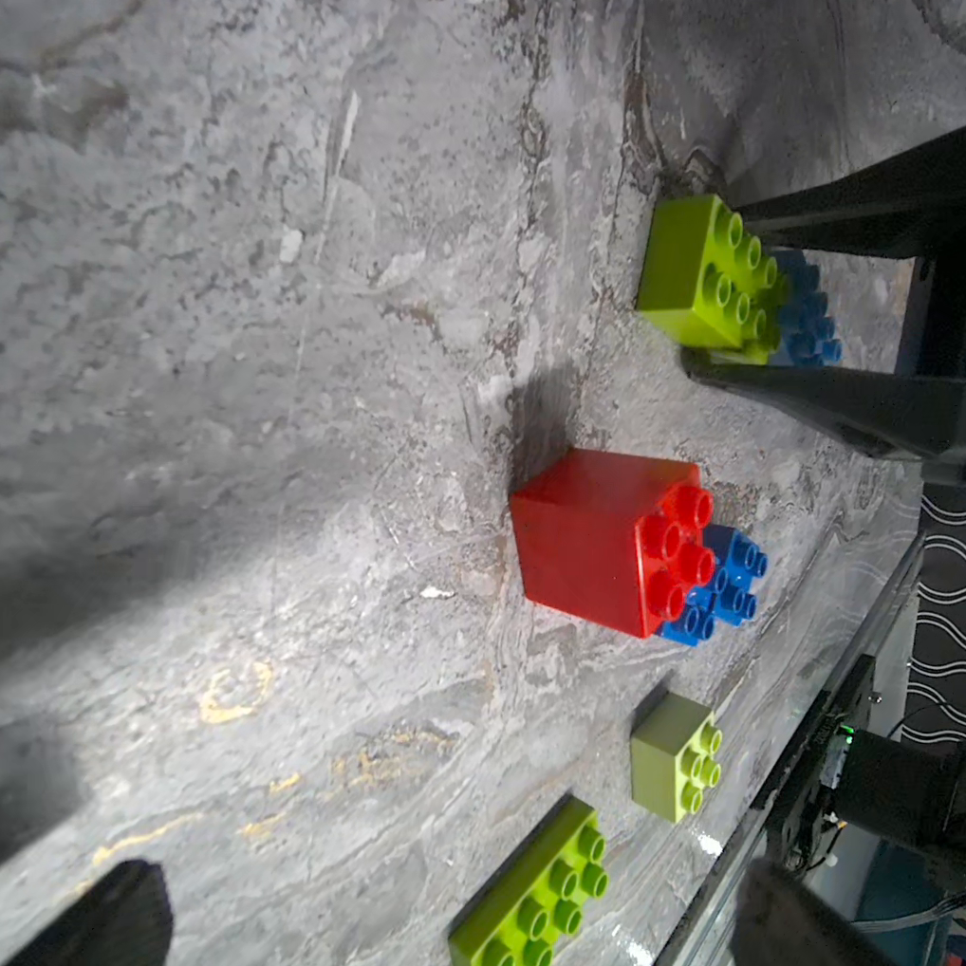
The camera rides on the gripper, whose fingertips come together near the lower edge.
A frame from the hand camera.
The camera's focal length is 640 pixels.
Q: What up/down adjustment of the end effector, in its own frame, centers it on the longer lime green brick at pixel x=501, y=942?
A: Shift 3.8 inches down.
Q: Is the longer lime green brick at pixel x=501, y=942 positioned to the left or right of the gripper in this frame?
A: Right, as far as I can tell.
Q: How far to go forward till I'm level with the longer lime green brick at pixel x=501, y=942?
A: I'd say 2.2 inches.
